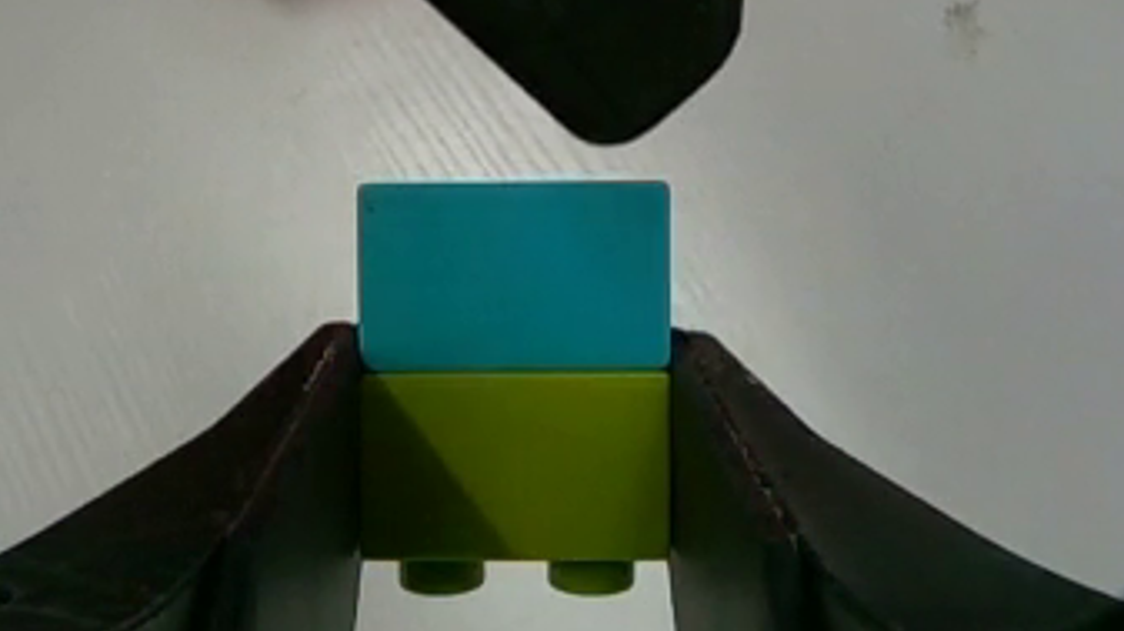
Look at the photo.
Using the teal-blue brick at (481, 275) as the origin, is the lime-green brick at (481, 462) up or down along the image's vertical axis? Down.
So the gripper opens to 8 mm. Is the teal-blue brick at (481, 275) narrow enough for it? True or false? False.
